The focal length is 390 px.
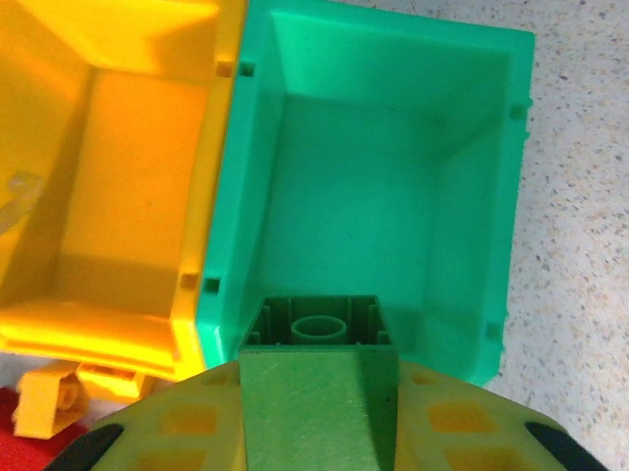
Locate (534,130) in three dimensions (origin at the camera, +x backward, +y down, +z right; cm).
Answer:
(-23.3, -6.7, 13.3)

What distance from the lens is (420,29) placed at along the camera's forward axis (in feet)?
0.516

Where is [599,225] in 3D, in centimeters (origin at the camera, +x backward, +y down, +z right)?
(-22.9, -0.9, 17.0)

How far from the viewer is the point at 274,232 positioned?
22.8 cm

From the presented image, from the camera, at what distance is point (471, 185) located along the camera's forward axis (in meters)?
0.179

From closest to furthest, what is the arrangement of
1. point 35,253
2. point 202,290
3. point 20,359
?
point 202,290 < point 35,253 < point 20,359

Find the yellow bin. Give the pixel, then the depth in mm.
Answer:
(128, 177), 231 mm

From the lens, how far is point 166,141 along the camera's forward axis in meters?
0.232

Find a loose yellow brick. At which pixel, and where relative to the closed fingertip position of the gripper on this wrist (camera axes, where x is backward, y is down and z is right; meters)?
(47,402), offset (-0.106, 0.051, -0.142)

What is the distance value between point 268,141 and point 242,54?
4.7 cm

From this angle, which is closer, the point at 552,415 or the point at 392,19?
the point at 392,19

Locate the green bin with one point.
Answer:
[383, 147]

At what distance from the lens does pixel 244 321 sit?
0.200 meters

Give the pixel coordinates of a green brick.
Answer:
(316, 332)

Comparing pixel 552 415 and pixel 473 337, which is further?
pixel 552 415

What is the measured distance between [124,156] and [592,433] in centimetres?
32.3

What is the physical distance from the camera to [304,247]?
0.227 meters

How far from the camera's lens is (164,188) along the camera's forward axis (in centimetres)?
23.0

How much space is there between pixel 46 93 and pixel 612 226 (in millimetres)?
329

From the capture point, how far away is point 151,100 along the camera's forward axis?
23.3 centimetres

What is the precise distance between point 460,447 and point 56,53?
0.821 ft
